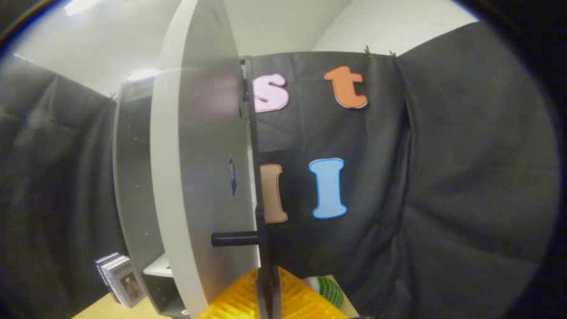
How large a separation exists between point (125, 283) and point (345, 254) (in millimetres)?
1078

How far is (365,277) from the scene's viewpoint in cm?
92.3

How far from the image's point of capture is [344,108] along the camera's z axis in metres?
0.928

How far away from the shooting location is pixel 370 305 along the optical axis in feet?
2.963

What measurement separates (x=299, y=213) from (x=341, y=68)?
86.6cm

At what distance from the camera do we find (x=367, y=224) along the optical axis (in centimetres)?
90.5

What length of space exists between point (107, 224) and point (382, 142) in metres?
1.510

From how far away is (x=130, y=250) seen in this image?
37.8 centimetres

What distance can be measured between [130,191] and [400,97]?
1.224 m

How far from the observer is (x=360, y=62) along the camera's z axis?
94.0cm

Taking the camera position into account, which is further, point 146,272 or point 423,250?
point 423,250

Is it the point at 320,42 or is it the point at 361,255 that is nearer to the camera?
the point at 361,255

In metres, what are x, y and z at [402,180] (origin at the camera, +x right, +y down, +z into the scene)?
(0.601, 0.098, 0.896)

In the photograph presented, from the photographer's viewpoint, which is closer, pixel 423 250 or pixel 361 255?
pixel 423 250

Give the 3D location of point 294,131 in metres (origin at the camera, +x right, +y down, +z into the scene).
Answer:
(0.048, -0.146, 0.917)

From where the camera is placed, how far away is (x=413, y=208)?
83.9 centimetres

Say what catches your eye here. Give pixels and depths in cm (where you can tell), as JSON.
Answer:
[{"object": "short black handle", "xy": [236, 239]}, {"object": "shoe cabinet", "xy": [133, 194], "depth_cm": 45.0}, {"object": "small box", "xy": [122, 280], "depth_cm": 48.2}, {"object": "white shelf", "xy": [158, 266], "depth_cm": 43.6}]

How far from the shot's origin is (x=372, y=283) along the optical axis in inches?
36.21
